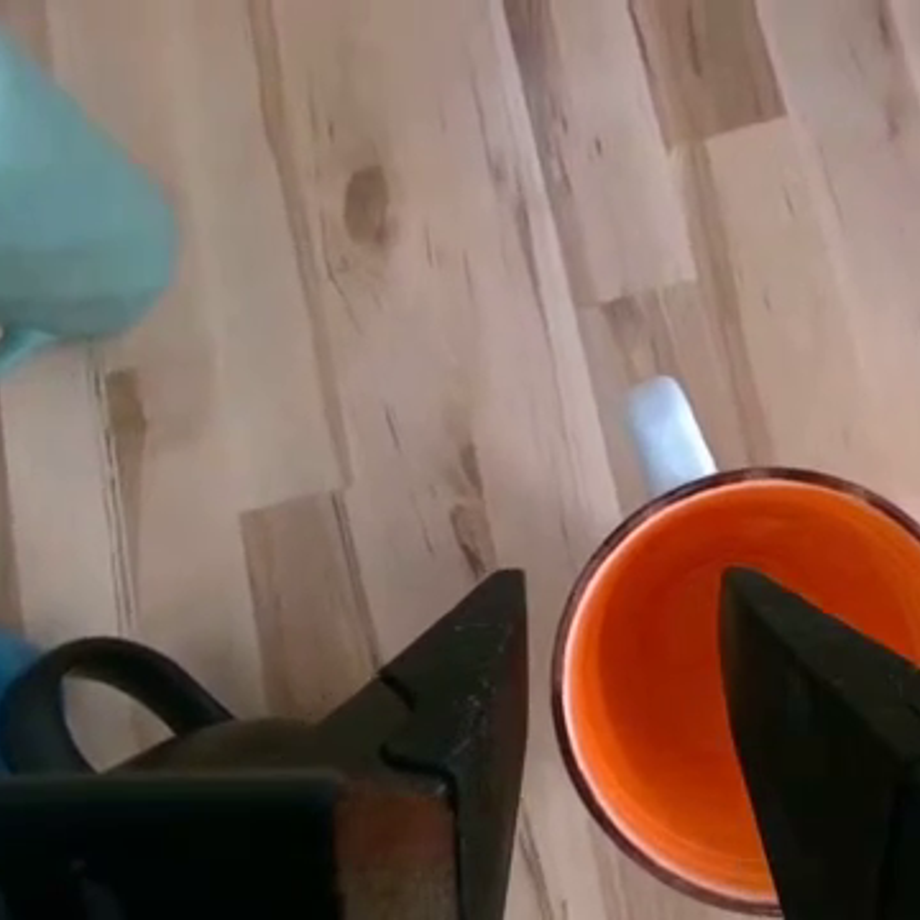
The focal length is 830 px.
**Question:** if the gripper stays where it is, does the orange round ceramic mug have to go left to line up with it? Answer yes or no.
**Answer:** Yes.

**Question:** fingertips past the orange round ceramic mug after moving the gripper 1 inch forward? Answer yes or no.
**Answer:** No.

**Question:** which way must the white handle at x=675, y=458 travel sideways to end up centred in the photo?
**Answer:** Left.

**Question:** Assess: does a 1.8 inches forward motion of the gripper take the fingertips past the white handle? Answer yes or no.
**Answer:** No.

